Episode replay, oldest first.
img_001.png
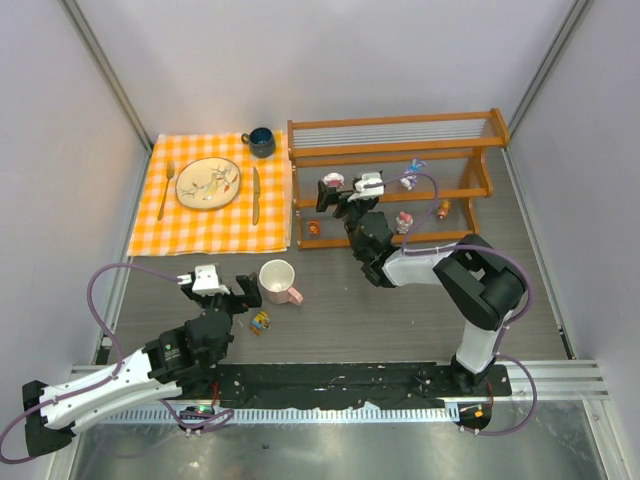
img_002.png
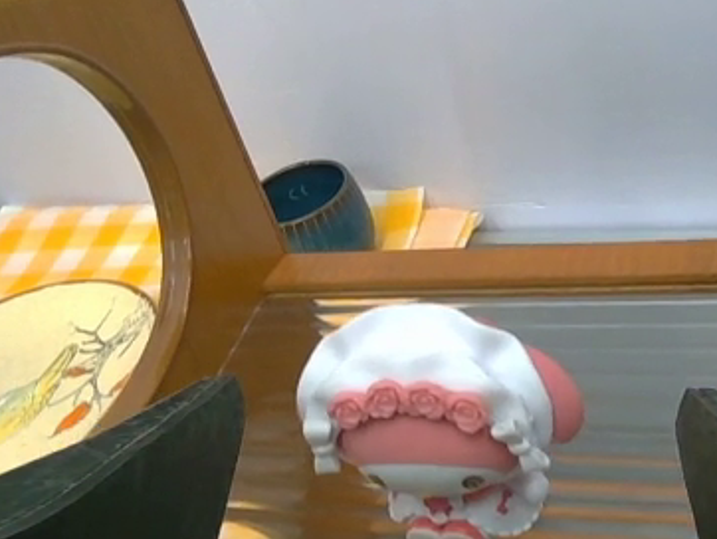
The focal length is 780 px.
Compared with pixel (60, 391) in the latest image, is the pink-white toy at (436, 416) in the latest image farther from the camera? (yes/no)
No
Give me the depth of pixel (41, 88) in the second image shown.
Around 643 millimeters.
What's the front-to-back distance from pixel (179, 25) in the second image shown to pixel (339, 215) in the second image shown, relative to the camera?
My estimate is 267 millimeters.
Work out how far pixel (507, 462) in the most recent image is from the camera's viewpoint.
146 millimeters from the camera.
